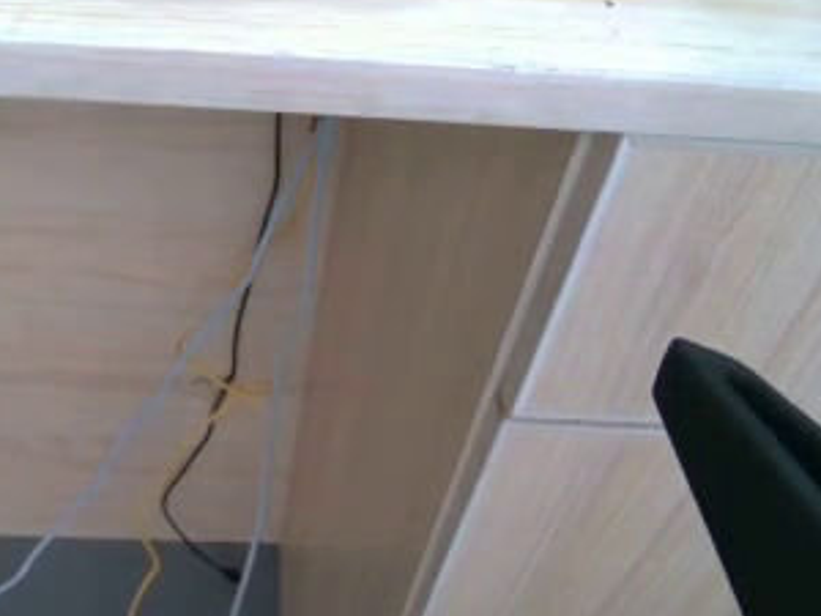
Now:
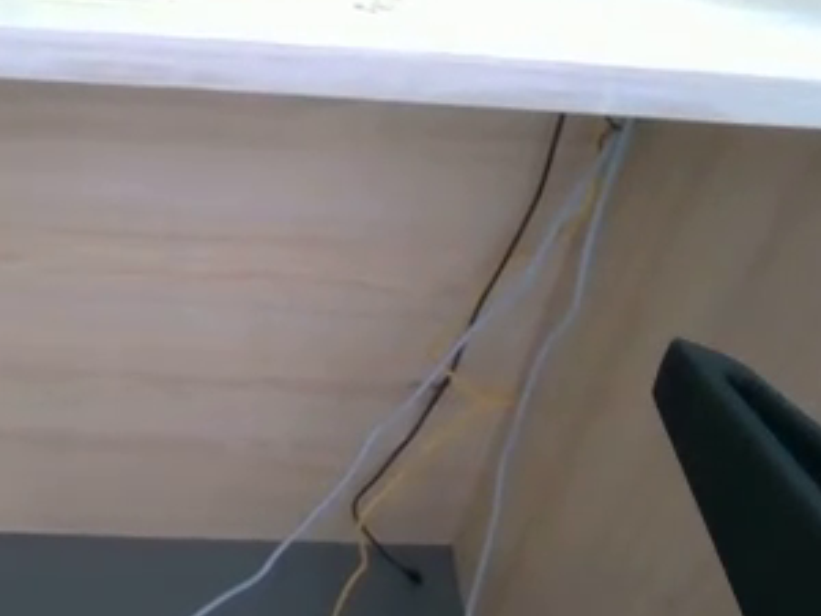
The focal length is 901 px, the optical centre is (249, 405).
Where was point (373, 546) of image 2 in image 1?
[181, 543]
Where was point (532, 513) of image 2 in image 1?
[305, 514]
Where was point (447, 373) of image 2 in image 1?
[221, 367]
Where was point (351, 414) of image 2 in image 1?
[141, 411]
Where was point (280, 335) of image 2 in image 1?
[48, 329]
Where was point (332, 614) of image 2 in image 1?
[139, 614]
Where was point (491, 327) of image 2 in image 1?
[260, 321]
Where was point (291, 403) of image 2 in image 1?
[76, 399]
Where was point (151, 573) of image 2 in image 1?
out of view
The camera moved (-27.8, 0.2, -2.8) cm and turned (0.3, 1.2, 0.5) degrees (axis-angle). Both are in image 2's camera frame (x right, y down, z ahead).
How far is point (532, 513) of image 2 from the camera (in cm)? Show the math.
In image 1: (305, 514)
Lens distortion: small
Without the rotation = (305, 514) rotated by (-0.3, -1.2, -0.5) degrees = (287, 518)
Shift in x = 287 - 532 = -245 px
Pixels from centre = 287 - 249 = 38 px
Depth = (focal length * move right - pixels from centre * move ahead) / shift = (901 * (-27.8) - 38 * (-2.8)) / (-245) = (-25047.8 - (-106.4)) / (-245) = -24941.4 / (-245) = 101.8 cm
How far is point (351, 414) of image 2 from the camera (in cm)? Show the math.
In image 1: (141, 411)
Lens distortion: small
Without the rotation = (141, 411) rotated by (-0.3, -1.2, -0.5) degrees = (122, 417)
Shift in x = 122 - 351 = -229 px
Pixels from centre = 122 - 249 = -127 px
Depth = (focal length * move right - pixels from centre * move ahead) / shift = (901 * (-27.8) - (-127) * (-2.8)) / (-229) = (-25047.8 - 355.6) / (-229) = -25403.4 / (-229) = 110.9 cm
